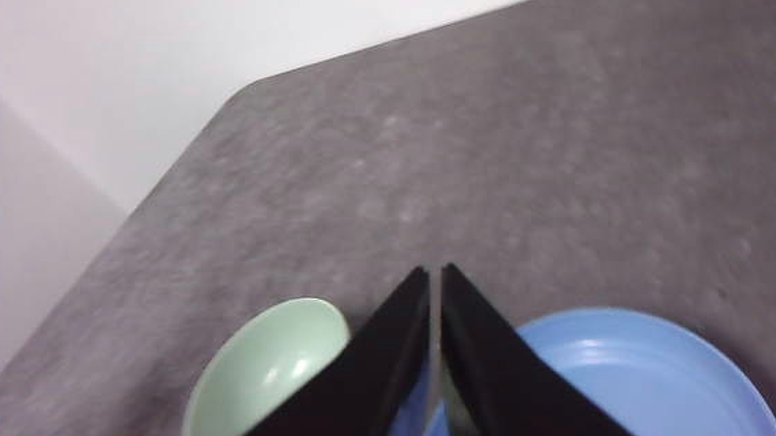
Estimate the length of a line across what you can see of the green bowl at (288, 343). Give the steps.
Physical size ≈ 13.7 cm
Edges: (182, 432), (331, 305)
Size in the image = √((331 - 182)² + (432 - 305)²) = 196 px
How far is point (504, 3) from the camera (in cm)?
81.2
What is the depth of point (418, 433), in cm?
10.7
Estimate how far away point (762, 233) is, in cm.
39.2
